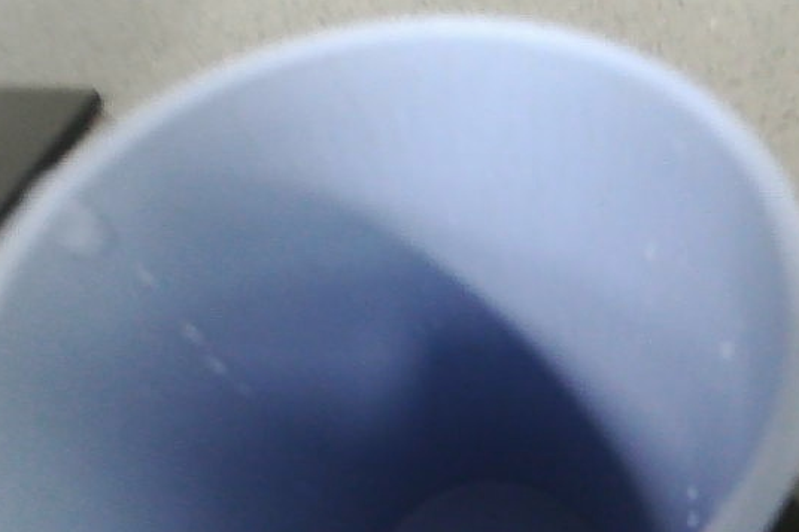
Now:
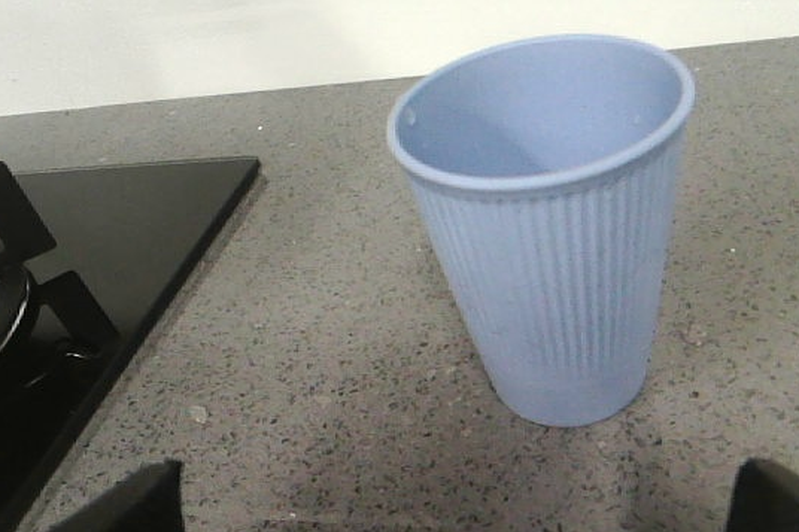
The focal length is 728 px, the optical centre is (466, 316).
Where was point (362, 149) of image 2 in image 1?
hidden
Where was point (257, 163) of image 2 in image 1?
[93, 95]
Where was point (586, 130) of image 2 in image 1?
[537, 241]
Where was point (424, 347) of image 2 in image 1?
hidden
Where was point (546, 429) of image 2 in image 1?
out of view
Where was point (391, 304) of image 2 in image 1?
hidden
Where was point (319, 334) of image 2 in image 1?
hidden
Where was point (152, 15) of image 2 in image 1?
out of view
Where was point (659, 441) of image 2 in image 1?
out of view
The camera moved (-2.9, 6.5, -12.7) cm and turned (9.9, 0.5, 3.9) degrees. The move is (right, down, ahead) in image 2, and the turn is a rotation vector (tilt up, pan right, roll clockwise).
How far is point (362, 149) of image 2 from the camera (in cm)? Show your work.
Same point in image 1: hidden, so can't triangulate
Depth by eye ~ 42.3 cm
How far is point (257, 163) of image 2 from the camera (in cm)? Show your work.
Same point in image 1: (93, 95)
Lens distortion: small
Without the rotation = (93, 95) rotated by (-9.9, -0.5, -3.9) degrees = (88, 251)
Parallax in x = 88 - 257 = -169 px
Pixels from centre = 88 - 466 = -378 px
Depth = (focal length * move right - pixels from centre * move ahead) / parallax = (728 * (-2.9) - (-378) * (-12.7)) / (-169) = (-2111.2 - 4800.6) / (-169) = -6911.8 / (-169) = 40.9 cm
